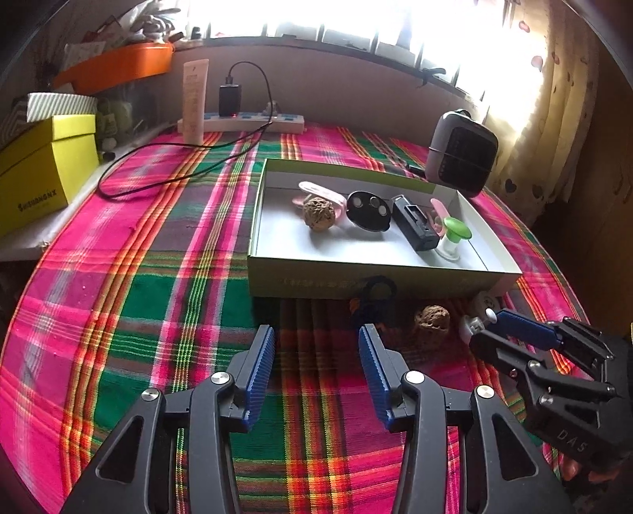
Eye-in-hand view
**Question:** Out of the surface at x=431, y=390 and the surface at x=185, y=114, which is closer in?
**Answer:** The surface at x=431, y=390.

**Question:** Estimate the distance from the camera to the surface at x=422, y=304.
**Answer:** About 17.3 centimetres.

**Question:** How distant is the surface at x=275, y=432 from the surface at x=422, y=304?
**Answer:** About 13.6 centimetres.

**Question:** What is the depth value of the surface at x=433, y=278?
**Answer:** About 15.6 centimetres.

